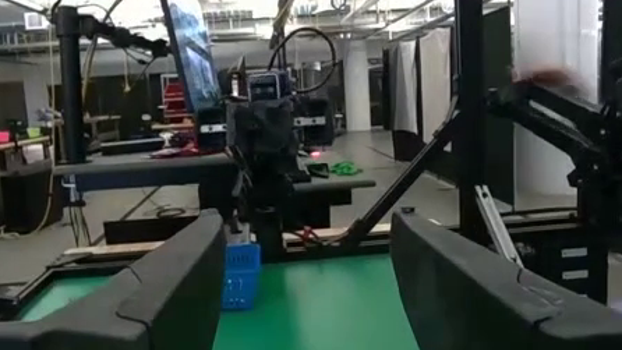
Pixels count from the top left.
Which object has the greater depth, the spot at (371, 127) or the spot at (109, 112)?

The spot at (371, 127)

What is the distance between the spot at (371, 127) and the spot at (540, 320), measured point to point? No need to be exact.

565 cm

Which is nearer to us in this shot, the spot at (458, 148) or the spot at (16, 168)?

The spot at (458, 148)

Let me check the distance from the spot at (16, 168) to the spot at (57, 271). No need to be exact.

455 cm

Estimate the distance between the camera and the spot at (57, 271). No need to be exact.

72 cm

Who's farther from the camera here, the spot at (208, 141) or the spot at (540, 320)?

The spot at (208, 141)

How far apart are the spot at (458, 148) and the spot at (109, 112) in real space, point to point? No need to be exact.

475 cm

